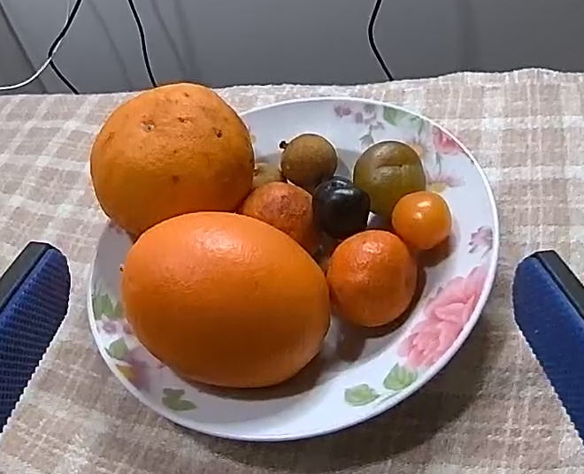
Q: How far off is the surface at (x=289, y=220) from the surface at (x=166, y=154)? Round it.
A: roughly 0.06 m
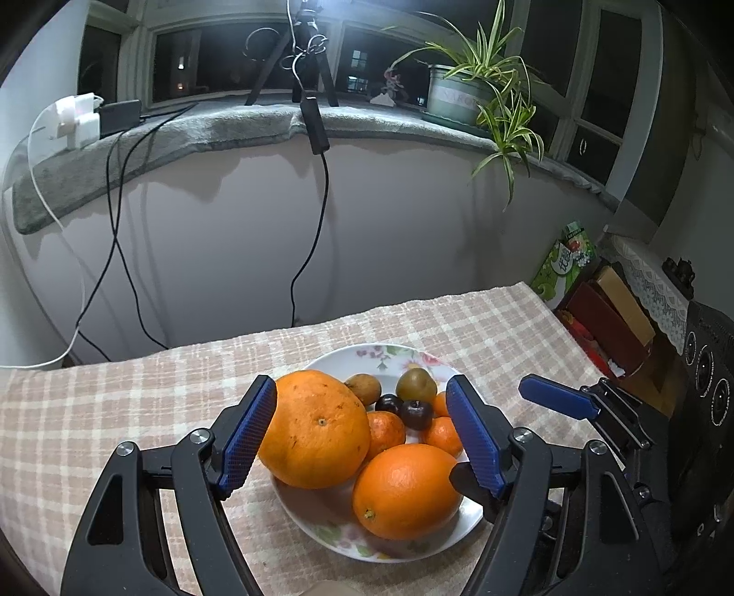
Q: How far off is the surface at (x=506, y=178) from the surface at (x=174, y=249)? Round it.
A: roughly 0.57 m
